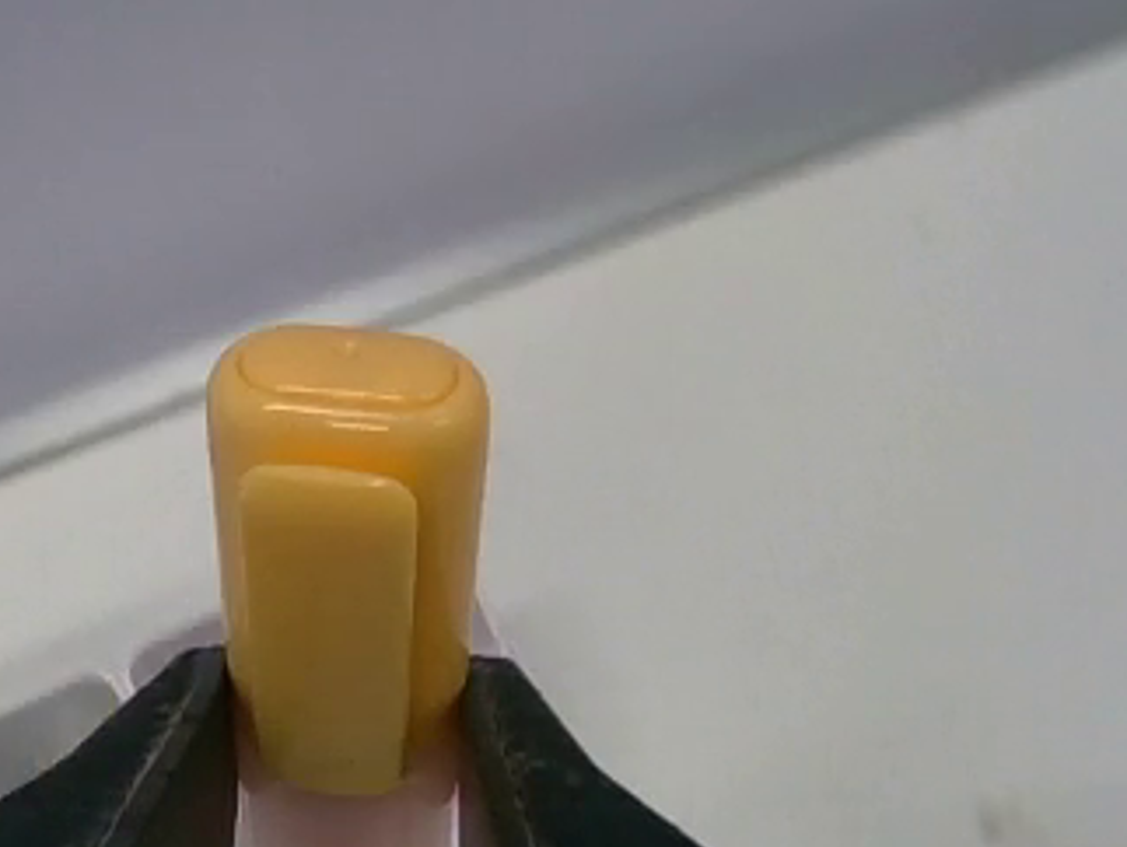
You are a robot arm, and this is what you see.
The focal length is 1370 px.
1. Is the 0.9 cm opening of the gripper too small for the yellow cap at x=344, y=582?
yes
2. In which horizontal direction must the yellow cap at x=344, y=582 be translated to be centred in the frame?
right
